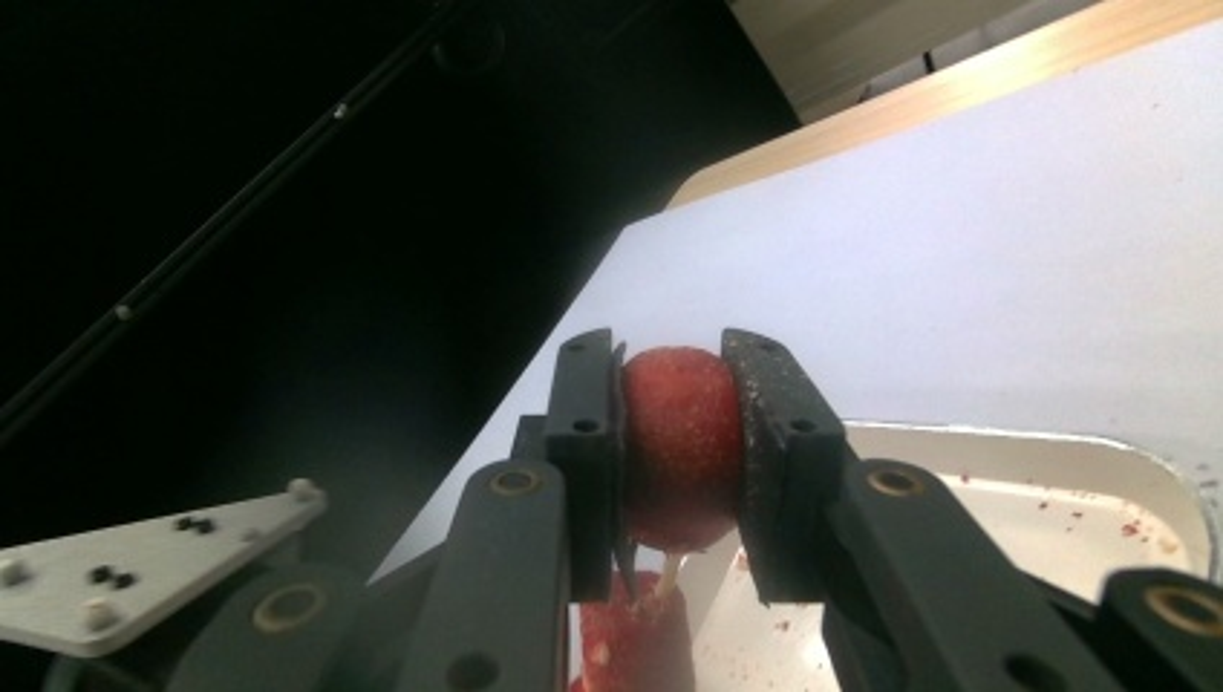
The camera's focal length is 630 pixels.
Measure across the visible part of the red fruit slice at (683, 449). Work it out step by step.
Actual size ≈ 3.5 cm
Opposite edges: (681, 346), (686, 551)
Size in the image = sqrt((686 - 681)^2 + (551 - 346)^2) = 205 px
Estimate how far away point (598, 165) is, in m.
1.199
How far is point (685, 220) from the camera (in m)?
0.531
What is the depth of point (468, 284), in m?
1.124
